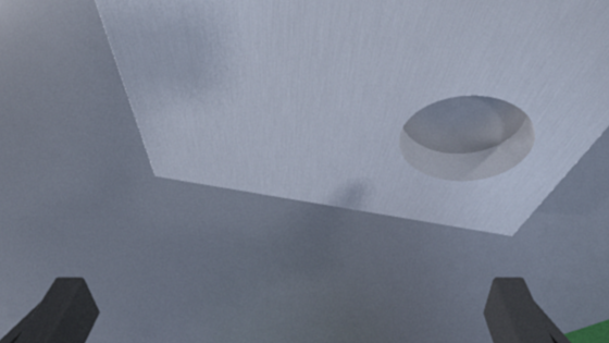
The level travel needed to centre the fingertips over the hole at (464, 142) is 6.2 centimetres.
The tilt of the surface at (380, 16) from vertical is 90 deg.
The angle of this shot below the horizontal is 36 deg.
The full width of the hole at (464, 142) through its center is 5.1 centimetres.
